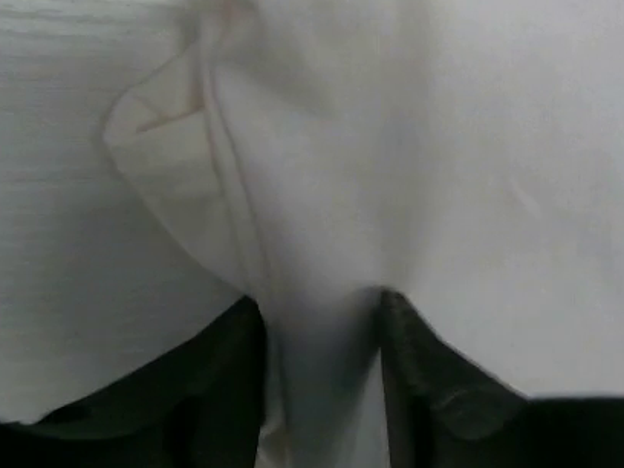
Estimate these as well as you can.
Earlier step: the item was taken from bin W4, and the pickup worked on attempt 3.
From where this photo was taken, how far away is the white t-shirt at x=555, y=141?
About 0.155 metres.
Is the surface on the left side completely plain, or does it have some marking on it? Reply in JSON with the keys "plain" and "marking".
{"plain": false, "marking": "faint streaks running roughly sideways"}
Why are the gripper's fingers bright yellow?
The gripper's fingers are not yellow; they look black or very dark.
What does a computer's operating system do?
It manages the computer's hardware and lets other programs run on it.
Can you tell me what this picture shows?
It is a blurry close-up of a pale, creased piece of fabric lying on a light surface, with two dark gripper fingers at the bottom on either side of a fold.
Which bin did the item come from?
The item came from bin W4.
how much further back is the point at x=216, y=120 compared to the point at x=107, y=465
About 0.066 metres.
